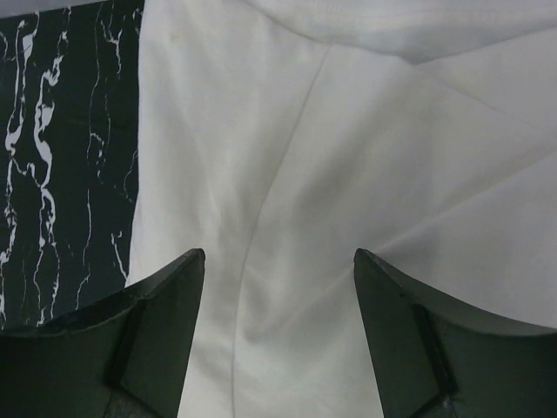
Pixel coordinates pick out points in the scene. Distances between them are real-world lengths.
Between the point at (34, 279) and the point at (153, 284), the distance is 22.9 cm.
distance from the point at (297, 392) to the point at (379, 266) is roughly 9.3 cm
The point at (297, 392) sits 17.1 cm from the camera.
Of the point at (237, 273) and the point at (379, 266), the one nearer the lens is the point at (379, 266).
Along the camera's viewing axis, the point at (164, 137) is 18.4 cm out.
The distance between the camera and the point at (130, 348) comes out to 7.8 cm.
